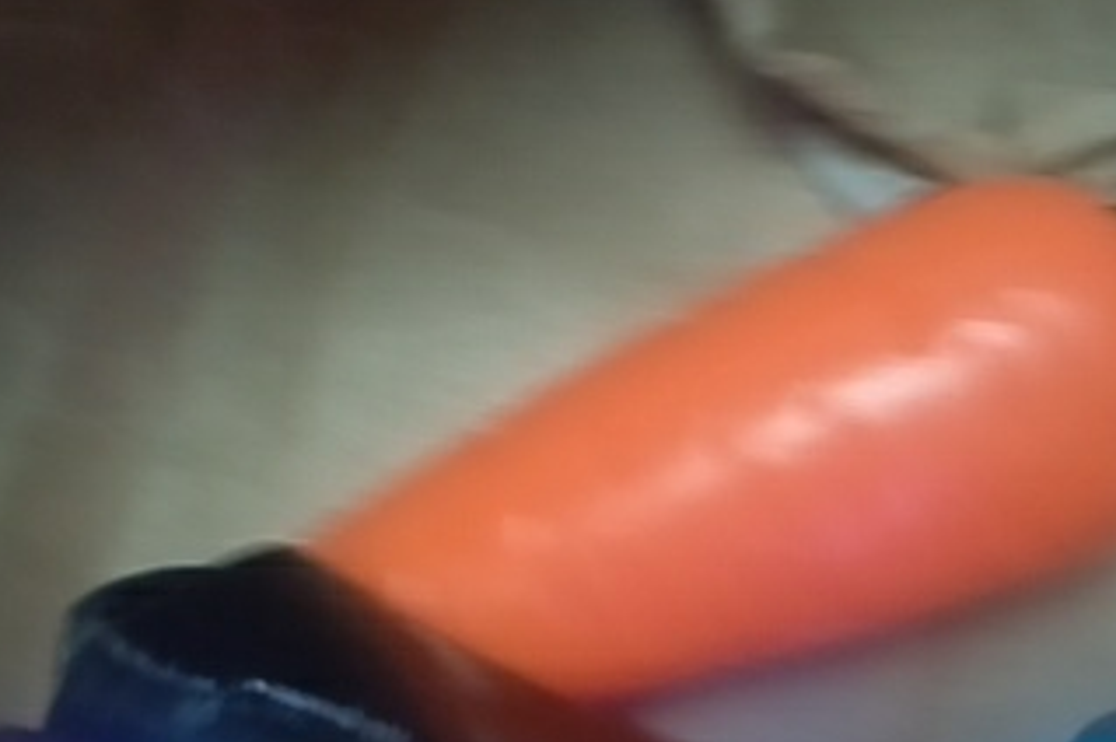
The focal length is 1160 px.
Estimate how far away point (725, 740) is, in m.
0.097
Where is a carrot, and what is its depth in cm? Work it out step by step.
Position in the image: (946, 407)
Endpoints: (896, 211), (1060, 571)
Size in the image = sqrt((1060 - 896)**2 + (571 - 211)**2) = 396 px
Physical size ~ 2.9 cm
Distance = focal length * physical size / size in the image = 1160 * 2.9 / 396 = 8.5 cm
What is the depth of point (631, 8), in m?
0.114
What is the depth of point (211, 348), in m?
0.106
